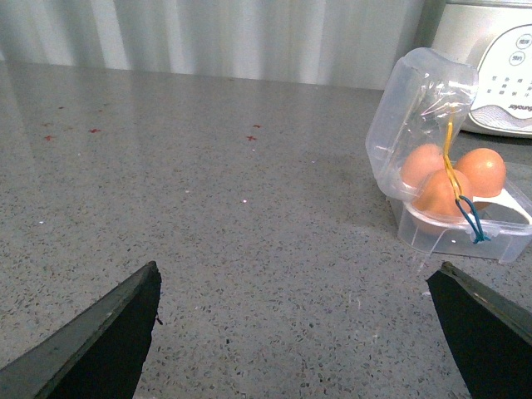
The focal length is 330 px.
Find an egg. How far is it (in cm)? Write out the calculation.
Location: (483, 165)
Edge pixels: (470, 151), (499, 193)
Apparent span = sqrt((499 - 470)^2 + (193 - 151)^2) = 51 px
Physical span ≈ 4.4 cm
Distance = focal length * physical span / apparent span = 330 * 4.4 / 51 = 28.5 cm
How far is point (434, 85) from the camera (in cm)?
22.2
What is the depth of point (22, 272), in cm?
22.8
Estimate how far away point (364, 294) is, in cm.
22.7
